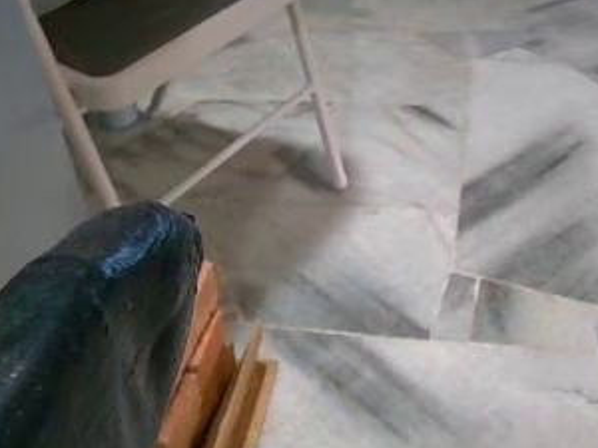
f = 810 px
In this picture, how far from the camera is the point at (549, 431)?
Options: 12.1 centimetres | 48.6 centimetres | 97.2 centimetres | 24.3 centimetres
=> 97.2 centimetres
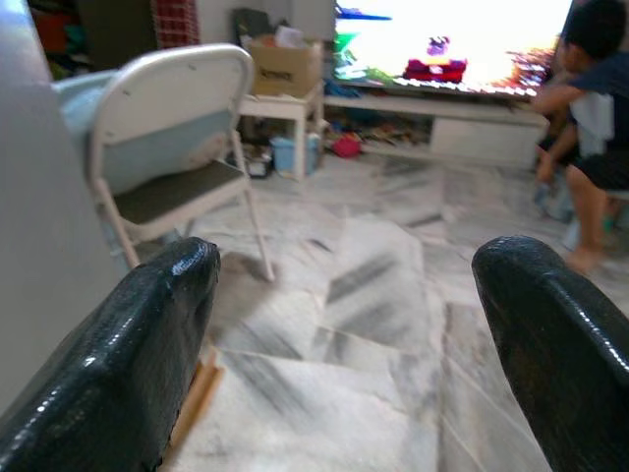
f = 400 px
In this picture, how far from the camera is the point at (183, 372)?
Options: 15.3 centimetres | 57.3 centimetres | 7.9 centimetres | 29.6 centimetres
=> 7.9 centimetres
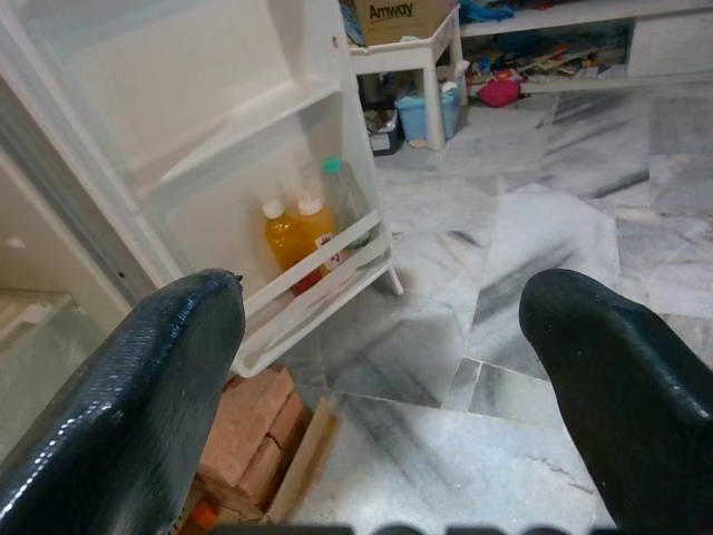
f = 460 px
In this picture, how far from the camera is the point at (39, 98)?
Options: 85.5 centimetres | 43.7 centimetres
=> 43.7 centimetres
